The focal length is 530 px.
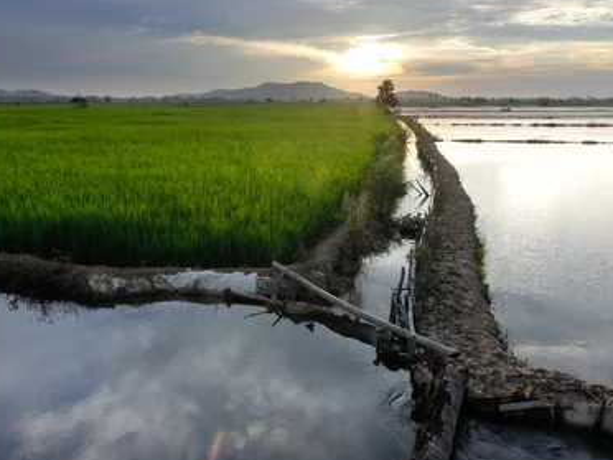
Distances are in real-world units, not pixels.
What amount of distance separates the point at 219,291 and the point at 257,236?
0.88 metres

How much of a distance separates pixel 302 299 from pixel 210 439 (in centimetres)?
246

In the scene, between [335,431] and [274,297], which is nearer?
[335,431]

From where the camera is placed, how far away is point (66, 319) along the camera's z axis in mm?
5794

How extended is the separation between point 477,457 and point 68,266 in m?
4.93

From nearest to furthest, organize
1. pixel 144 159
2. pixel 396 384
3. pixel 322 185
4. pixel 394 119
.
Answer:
pixel 396 384, pixel 322 185, pixel 144 159, pixel 394 119

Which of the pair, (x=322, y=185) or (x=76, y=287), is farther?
(x=322, y=185)

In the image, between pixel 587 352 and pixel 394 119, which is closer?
pixel 587 352

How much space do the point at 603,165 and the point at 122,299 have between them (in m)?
16.7

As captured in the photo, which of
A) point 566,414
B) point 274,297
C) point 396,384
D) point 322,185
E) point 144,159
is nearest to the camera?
point 566,414

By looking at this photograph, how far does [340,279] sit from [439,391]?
2.95 metres

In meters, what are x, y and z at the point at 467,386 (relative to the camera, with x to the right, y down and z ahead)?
(1.22, 1.20, 4.11)

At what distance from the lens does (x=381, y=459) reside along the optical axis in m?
3.65

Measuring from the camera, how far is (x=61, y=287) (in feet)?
20.3

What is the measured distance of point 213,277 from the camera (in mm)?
6172

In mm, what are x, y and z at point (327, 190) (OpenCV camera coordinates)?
(357, -698, 9467)

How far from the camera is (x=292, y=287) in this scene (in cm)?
603

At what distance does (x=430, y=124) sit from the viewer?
44.1 m

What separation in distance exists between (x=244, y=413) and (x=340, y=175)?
754 centimetres

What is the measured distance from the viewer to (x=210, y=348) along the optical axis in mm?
5171

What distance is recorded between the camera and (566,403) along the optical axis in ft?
12.8

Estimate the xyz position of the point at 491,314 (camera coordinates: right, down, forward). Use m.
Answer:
(2.00, 0.91, 5.82)

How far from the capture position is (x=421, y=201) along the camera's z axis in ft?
43.6
